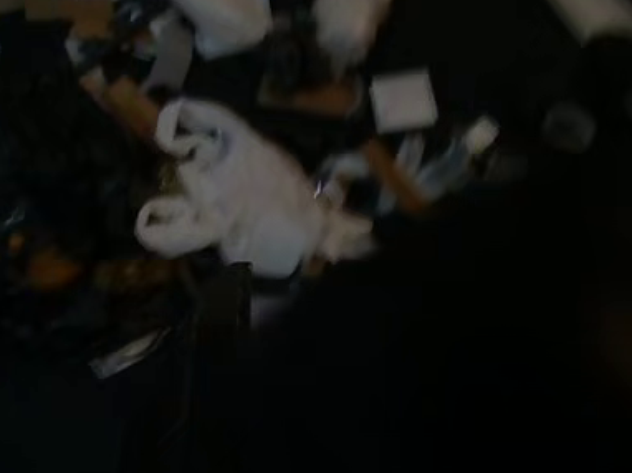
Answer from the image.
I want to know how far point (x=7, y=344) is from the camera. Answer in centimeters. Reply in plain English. 70.6 centimeters.
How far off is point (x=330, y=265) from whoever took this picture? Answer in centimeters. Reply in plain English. Around 73.5 centimeters.
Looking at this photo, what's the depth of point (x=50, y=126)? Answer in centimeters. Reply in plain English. Somewhere near 70.3 centimeters.
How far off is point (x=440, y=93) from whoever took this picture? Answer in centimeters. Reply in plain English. It's 76.5 centimeters away.
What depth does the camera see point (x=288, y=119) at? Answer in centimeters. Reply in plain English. About 76.4 centimeters from the camera.
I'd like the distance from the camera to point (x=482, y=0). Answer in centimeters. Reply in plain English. Approximately 79.0 centimeters.
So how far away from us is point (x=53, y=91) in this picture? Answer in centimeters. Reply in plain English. I'd say 73.1 centimeters.
